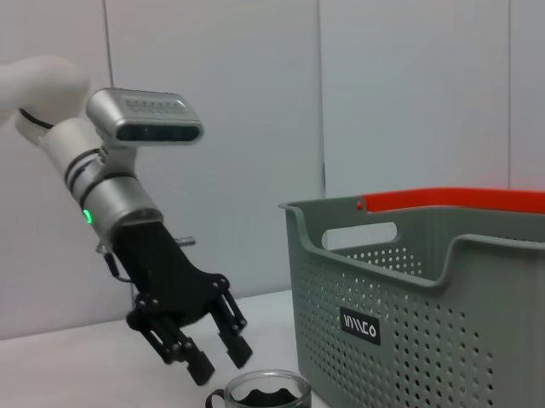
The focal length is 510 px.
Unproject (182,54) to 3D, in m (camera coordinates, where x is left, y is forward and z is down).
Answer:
(0.160, 0.868, -0.253)

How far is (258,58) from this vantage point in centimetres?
90.9

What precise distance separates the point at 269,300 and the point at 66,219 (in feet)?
1.179

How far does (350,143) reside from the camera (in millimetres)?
886

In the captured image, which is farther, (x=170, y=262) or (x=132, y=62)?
(x=132, y=62)

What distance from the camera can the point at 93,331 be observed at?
79.6cm

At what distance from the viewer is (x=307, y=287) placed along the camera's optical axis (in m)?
0.523

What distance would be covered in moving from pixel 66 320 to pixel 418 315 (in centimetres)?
66.0

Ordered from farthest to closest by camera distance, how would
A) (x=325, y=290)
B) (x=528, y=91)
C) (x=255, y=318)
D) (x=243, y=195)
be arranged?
(x=243, y=195), (x=255, y=318), (x=528, y=91), (x=325, y=290)

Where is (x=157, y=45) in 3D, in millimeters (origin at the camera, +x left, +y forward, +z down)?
(199, 853, -263)

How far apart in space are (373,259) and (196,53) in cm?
47.3

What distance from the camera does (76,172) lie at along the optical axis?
54.2 cm

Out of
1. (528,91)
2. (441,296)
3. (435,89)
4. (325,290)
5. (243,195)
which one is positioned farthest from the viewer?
(243,195)

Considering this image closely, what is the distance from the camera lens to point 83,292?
0.853 meters

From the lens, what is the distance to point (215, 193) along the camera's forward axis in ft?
2.980

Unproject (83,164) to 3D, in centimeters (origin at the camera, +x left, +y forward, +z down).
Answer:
(20.3, 54.2, -4.3)

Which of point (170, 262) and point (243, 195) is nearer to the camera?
point (170, 262)

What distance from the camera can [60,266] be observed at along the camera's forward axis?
83.8cm

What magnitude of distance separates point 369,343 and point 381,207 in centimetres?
25.7

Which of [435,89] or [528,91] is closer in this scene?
[528,91]

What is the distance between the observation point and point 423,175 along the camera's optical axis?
2.421ft

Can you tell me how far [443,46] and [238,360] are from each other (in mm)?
479

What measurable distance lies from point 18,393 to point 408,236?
0.507 m
